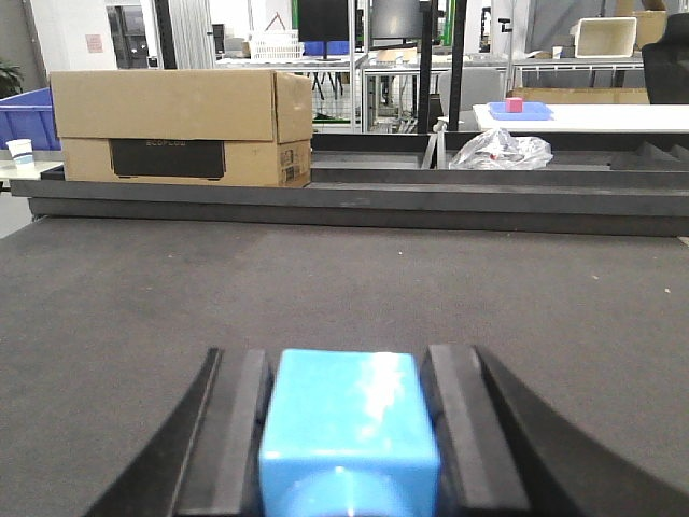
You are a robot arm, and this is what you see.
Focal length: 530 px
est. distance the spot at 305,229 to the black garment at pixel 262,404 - Not in this picture
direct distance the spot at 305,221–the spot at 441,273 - 12.6 inches
